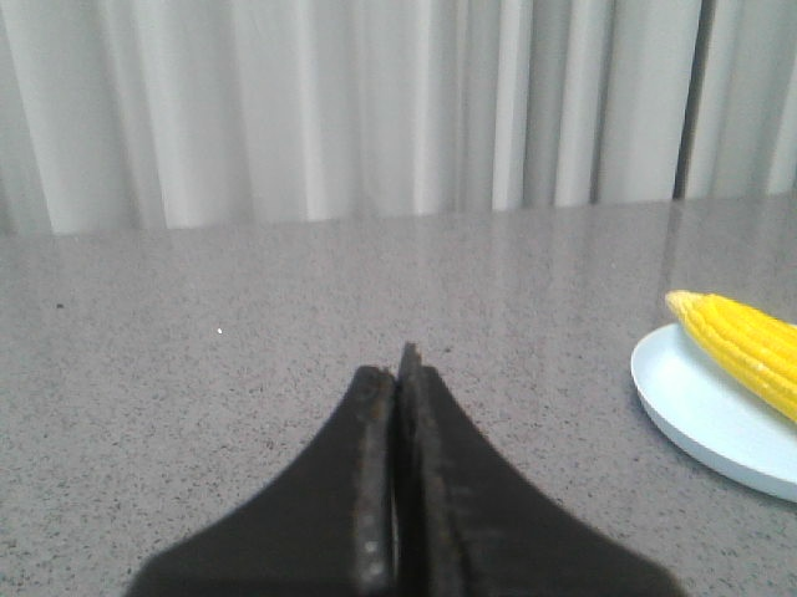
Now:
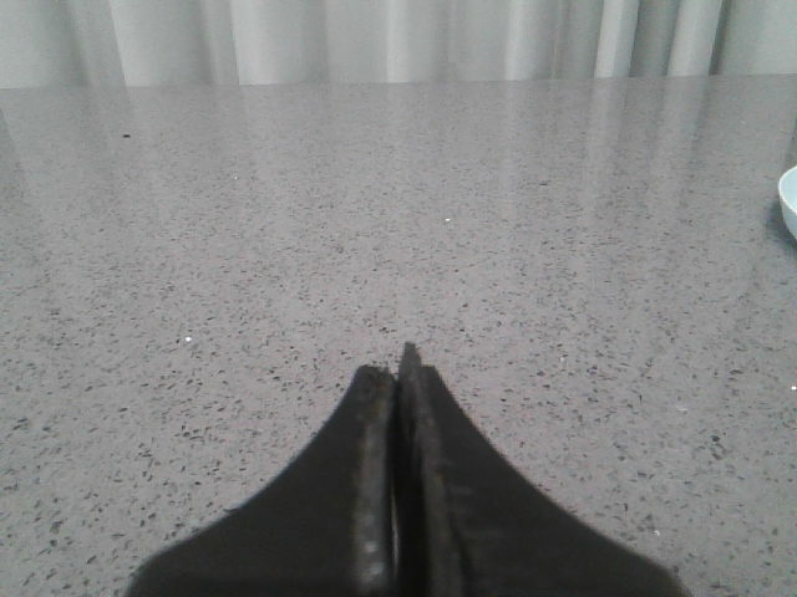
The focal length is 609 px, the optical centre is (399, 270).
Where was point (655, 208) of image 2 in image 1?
[540, 371]
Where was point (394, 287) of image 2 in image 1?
hidden
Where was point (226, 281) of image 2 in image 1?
[168, 493]
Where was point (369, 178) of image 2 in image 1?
[295, 349]
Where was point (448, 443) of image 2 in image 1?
on the gripper
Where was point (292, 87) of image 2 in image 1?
[218, 229]
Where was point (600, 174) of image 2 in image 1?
[496, 332]
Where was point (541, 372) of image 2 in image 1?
hidden
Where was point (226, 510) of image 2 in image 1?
out of view
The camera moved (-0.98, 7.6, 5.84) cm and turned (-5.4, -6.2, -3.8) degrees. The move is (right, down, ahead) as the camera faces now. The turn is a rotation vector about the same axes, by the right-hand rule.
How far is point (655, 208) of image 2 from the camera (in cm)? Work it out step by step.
Match in image 1: (540, 371)
Lens distortion: small
Corrected for the turn = (540, 371) rotated by (5.4, 6.2, 3.8) degrees = (604, 326)
Disparity in y = 326 - 208 = 118 px
Pixels from centre = 326 - 270 = 56 px
Depth = (focal length × move down - pixels from centre × move ahead) / disparity = (609 × 7.6 - 56 × 5.84) / 118 = (4628.4 - 327.04) / 118 = 4301.36 / 118 = 36.5 cm
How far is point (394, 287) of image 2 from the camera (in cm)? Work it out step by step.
Match in image 1: hidden, so can't triangulate
Depth ≈ 28.8 cm
